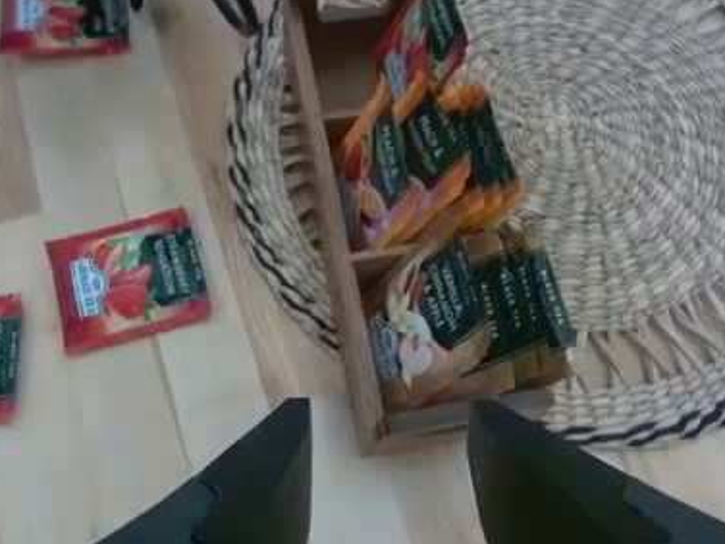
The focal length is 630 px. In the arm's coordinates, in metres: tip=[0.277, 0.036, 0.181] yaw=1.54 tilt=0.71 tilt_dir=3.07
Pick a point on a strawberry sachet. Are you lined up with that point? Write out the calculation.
Strawberry sachet: at (45, 27)
Spot straight below the gripper: (338, 497)
Gap right in the image ≈ -0.182 m
Gap up in the image ≈ 0.276 m
Image right, in the arm's axes = (cos(yaw), sin(yaw)) = (cos(1.54), sin(1.54)) = (0.031, 1.000)
Image up, in the arm's axes = (-sin(yaw), cos(yaw)) = (-1.000, 0.031)
Move = gap right × image right + gap up × image up = -0.182 × (0.031, 1.000) + 0.276 × (-1.000, 0.031) = (-0.282, -0.173) m
Goal = tip + move = (0.277, 0.036) + (-0.282, -0.173) = (-0.005, -0.137) m
Length of the move = √((-0.282)² + (-0.173)²) = 0.331 m
Lined up (within 0.02 m)? 0.331 ≥ 0.02, so no
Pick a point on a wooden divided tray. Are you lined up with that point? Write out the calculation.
Wooden divided tray: at (332, 31)
Spot straight below the gripper: (338, 497)
Gap right in the image ≈ -0.006 m
Gap up in the image ≈ 0.250 m
Image right, in the arm's axes = (cos(yaw), sin(yaw)) = (cos(1.54), sin(1.54)) = (0.031, 1.000)
Image up, in the arm's axes = (-sin(yaw), cos(yaw)) = (-1.000, 0.031)
Move = gap right × image right + gap up × image up = -0.006 × (0.031, 1.000) + 0.250 × (-1.000, 0.031) = (-0.250, 0.002) m
Goal = tip + move = (0.277, 0.036) + (-0.250, 0.002) = (0.027, 0.038) m
Length of the move = √((-0.250)² + 0.002²) = 0.250 m
Lined up (within 0.02 m)? 0.250 ≥ 0.02, so no
